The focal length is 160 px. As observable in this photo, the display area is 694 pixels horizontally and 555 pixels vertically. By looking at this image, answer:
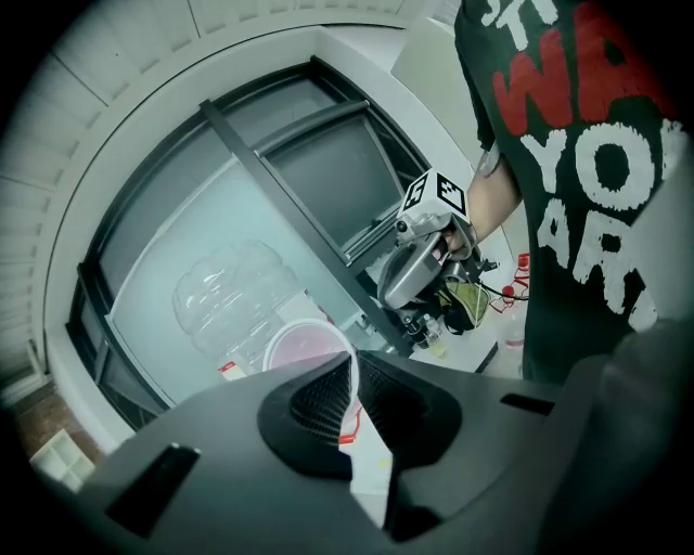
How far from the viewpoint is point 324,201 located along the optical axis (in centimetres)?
96.5

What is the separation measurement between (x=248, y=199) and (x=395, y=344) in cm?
121.6

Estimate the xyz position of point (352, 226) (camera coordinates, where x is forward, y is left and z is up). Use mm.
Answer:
(1038, -30, 315)

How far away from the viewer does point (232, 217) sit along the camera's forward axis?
0.768 metres

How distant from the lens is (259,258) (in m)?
0.274

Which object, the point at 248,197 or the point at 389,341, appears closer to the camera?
the point at 248,197

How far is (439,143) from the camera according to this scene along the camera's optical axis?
779mm

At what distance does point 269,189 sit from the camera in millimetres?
722

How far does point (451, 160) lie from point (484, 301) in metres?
0.883

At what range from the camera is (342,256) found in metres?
0.836

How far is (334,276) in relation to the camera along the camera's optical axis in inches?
32.63

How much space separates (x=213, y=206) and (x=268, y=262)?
2.779ft

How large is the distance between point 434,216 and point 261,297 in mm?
284

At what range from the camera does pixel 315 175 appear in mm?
924

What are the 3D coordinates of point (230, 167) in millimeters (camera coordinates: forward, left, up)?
(733, 692, 628)

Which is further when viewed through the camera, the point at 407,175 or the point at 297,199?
the point at 407,175

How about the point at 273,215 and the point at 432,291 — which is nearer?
the point at 432,291

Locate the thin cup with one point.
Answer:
(304, 345)
